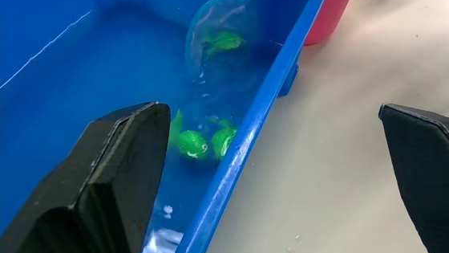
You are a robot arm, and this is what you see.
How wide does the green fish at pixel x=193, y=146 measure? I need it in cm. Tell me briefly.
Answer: 1.9 cm
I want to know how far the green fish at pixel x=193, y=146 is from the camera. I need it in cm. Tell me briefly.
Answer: 20.4 cm, roughly.
